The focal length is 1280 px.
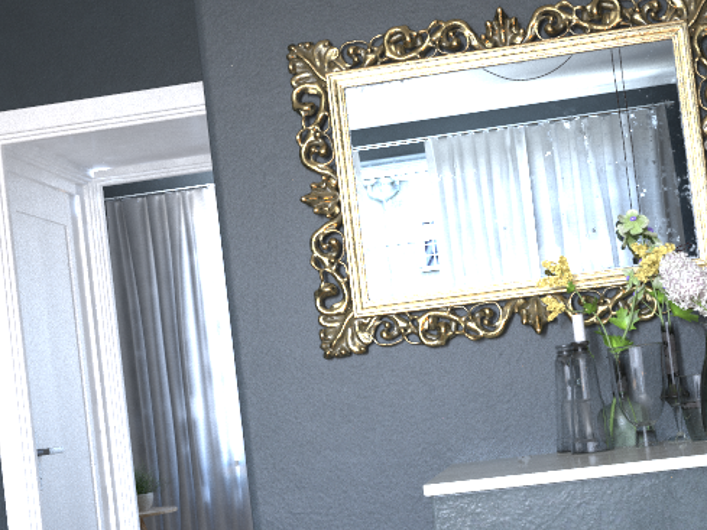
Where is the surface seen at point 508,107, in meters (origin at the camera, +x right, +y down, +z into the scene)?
(0.37, -0.37, 3.07)

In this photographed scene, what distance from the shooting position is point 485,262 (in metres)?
3.05

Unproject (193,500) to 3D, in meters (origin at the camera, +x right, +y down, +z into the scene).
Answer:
(-1.13, 1.66, 9.01)

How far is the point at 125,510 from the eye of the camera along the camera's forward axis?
5286mm

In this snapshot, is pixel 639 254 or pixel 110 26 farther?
pixel 110 26

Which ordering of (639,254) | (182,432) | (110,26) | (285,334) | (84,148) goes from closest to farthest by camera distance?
(639,254)
(285,334)
(110,26)
(84,148)
(182,432)

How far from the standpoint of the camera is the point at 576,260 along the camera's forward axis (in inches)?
119

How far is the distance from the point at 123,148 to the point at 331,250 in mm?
2169

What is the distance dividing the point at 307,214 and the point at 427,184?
305mm

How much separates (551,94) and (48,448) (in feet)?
8.02

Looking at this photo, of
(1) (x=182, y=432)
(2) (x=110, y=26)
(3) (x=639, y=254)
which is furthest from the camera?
(1) (x=182, y=432)

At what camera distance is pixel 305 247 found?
10.3 ft

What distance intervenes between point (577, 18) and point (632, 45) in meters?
0.14

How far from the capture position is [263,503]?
3.11 meters

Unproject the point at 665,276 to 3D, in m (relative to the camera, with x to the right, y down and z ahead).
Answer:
(0.64, 0.02, 2.59)

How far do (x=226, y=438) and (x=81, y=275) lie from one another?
12.6 feet

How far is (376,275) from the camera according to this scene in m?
3.09

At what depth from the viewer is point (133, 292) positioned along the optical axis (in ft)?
30.2

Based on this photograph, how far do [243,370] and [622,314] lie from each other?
926 millimetres

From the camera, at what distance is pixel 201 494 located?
29.4 ft

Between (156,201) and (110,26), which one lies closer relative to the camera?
(110,26)

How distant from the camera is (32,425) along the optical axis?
4430mm
